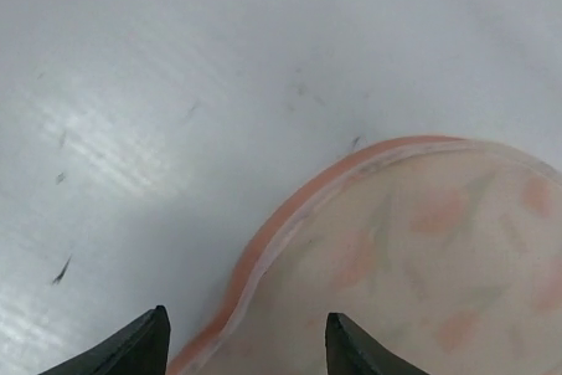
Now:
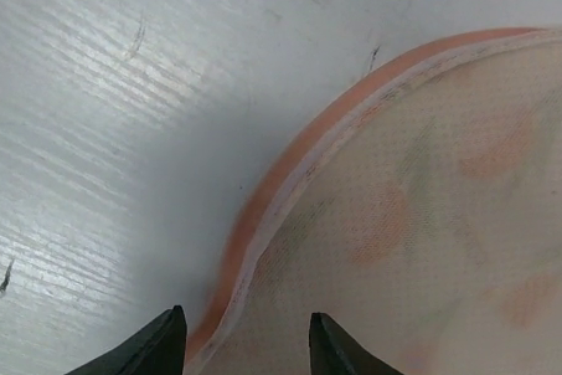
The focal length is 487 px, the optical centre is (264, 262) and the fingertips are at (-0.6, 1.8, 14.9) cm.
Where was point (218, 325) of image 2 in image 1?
[224, 324]
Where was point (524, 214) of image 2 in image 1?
[453, 264]
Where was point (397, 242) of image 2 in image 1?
[363, 275]
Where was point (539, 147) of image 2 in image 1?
[464, 217]
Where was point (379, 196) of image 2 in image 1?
[352, 240]
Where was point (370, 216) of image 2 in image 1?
[345, 254]
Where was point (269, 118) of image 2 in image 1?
[277, 178]
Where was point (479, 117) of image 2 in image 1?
[424, 192]
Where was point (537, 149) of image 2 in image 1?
[463, 219]
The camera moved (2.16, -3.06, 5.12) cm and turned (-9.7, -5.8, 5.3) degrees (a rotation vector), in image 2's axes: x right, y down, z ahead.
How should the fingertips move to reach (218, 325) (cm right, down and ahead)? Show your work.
Match in image 1: (224, 324)
Lens distortion: small
Corrected for the turn = (224, 324) rotated by (9.7, 5.8, -5.3) degrees = (276, 242)
Shift in y = 242 - 325 = -83 px
Pixels from centre = 242 - 262 = -20 px
Depth = (focal length * move down - pixels from centre * move ahead) / shift = (487 * (-3.06) - (-20) * 5.12) / (-83) = (-1490.22 - (-102.4)) / (-83) = -1387.82 / (-83) = 16.7 cm
Right of the camera = (x - centre x) * depth / focal length = (218 - 264) * 16.7 / 487 = -1.6 cm
Down from the camera = (y - centre y) * depth / focal length = (325 - 262) * 16.7 / 487 = 2.2 cm
From the fingertips = (right, down, depth) - fingertips = (-1.6, 2.2, 16.7) - (-0.6, 1.8, 14.9) = (-1.0, 0.4, 1.8) cm
Would closing now pinch that exact spot? maybe
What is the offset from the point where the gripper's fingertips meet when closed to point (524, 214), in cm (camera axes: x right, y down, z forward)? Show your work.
Match in image 1: (453, 264)
Lens distortion: small
Corrected for the turn = (453, 264) rotated by (9.7, 5.8, -5.3) degrees = (512, 158)
Shift in y = 158 - 214 = -56 px
Pixels from centre = 158 - 262 = -104 px
Depth = (focal length * move down - pixels from centre * move ahead) / shift = (487 * (-3.06) - (-104) * 5.12) / (-56) = (-1490.22 - (-532.48)) / (-56) = -957.74 / (-56) = 17.1 cm
Right of the camera = (x - centre x) * depth / focal length = (524 - 264) * 17.1 / 487 = 9.1 cm
Down from the camera = (y - centre y) * depth / focal length = (214 - 262) * 17.1 / 487 = -1.7 cm
From the fingertips = (right, down, depth) - fingertips = (9.1, -1.7, 17.1) - (-0.6, 1.8, 14.9) = (9.7, -3.5, 2.2) cm
Would closing now pinch that exact spot? no
